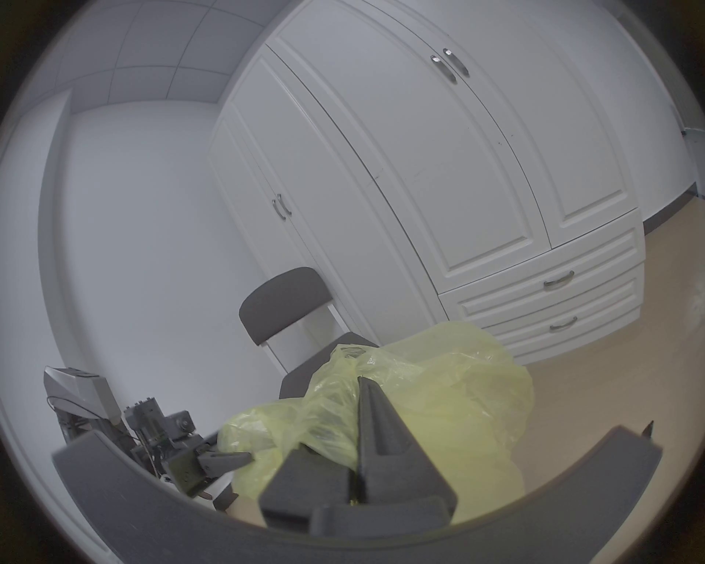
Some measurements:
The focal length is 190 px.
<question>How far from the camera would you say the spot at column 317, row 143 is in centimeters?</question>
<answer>58.5cm</answer>
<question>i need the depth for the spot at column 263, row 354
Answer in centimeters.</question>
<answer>104.3cm</answer>
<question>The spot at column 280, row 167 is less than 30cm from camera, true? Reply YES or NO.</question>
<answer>NO</answer>
